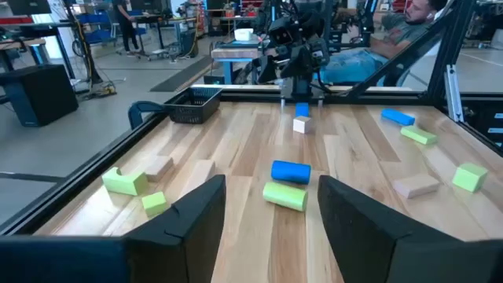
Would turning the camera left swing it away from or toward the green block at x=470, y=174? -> away from
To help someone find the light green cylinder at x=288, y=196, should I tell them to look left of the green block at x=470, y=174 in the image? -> yes
